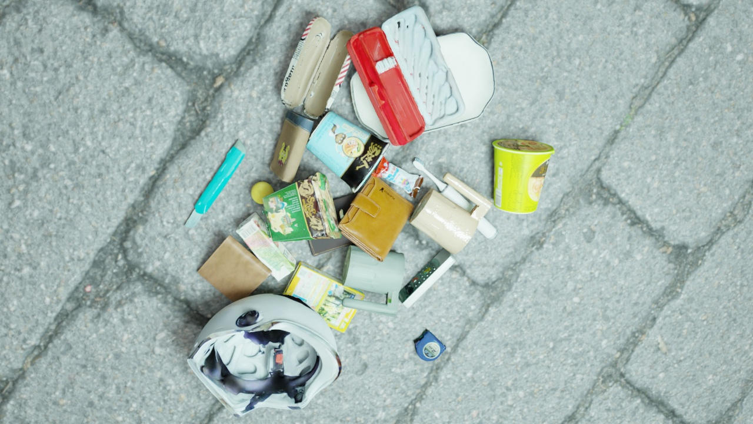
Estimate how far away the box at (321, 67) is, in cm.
92.2
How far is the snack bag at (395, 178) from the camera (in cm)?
100.6
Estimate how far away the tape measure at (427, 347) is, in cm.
109.0
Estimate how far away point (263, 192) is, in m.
0.948
